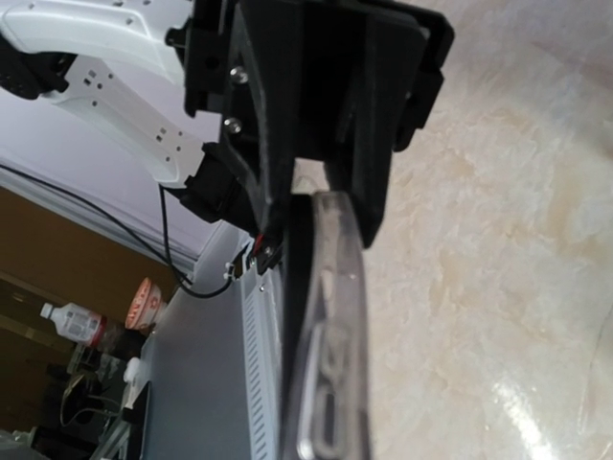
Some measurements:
(1) How far away does the surface at [576, 369] sit from the point where this was shot in m? Digits only.
Solution: 0.213
(2) If I'm looking through this camera, how far away is the surface at [561, 150] in m? Digits only.
Solution: 0.281
(3) What's the z-distance of the surface at [390, 79] from the camera in m? Digits only.
Solution: 0.145
